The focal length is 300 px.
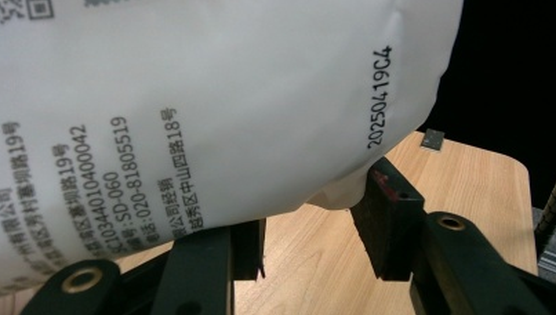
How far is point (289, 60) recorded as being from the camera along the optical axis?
0.054m

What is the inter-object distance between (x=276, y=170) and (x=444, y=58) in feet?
0.142

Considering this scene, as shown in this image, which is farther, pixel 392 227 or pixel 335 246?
pixel 335 246

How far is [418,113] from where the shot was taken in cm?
6.8

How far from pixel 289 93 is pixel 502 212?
0.284 metres

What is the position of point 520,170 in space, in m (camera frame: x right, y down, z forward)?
(0.251, 0.014, 0.305)

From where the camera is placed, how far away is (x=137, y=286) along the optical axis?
2.49 inches

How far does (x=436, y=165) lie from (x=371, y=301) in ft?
0.604

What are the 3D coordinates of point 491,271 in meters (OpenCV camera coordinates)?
(0.040, 0.021, 0.055)

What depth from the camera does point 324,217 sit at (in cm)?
24.7

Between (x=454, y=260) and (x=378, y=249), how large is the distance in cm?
2.2

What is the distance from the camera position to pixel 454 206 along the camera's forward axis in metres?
0.259

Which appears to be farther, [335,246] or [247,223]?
[335,246]

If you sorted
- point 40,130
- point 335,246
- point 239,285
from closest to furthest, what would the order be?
point 40,130
point 239,285
point 335,246

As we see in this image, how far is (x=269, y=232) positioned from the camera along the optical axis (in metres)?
0.232

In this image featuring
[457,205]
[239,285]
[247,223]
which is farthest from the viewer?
[457,205]

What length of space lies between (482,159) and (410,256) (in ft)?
1.018

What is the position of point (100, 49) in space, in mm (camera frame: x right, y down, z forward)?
(-30, -18, 50)

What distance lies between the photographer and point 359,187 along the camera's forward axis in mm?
82

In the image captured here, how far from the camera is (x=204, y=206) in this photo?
6.2 cm

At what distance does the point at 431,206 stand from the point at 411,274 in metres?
0.208

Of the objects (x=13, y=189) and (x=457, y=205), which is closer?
(x=13, y=189)

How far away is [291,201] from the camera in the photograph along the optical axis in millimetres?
69
